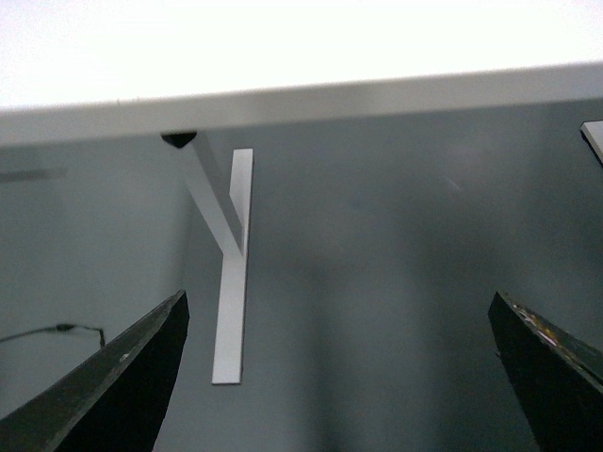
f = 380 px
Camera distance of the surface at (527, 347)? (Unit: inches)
3.3 inches.
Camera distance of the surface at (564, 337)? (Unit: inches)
3.1 inches.
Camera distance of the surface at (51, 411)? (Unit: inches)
2.4 inches.
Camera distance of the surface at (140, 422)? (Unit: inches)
3.1 inches.
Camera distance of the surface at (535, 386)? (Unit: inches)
3.2 inches.
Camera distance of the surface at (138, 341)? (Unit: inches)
3.1 inches.
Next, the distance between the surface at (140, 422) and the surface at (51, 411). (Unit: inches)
0.8 inches.
